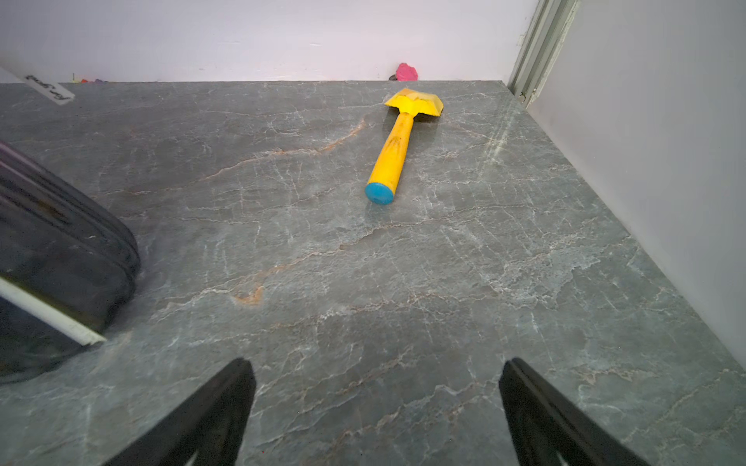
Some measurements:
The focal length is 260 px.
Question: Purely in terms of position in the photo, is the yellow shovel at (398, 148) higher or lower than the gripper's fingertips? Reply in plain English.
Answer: In the photo, the yellow shovel at (398, 148) appears higher than the gripper's fingertips.

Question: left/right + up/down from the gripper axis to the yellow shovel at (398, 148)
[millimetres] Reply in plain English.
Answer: The alignment correction needed for the yellow shovel at (398, 148) in the gripper's own frame is 20 mm right and 40 mm up.

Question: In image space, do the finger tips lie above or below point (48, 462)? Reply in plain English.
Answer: In the picture, the finger tips are above point (48, 462).

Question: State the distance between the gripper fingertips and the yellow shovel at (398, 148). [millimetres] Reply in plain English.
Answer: The yellow shovel at (398, 148) sits 189 mm from the gripper's fingertips.

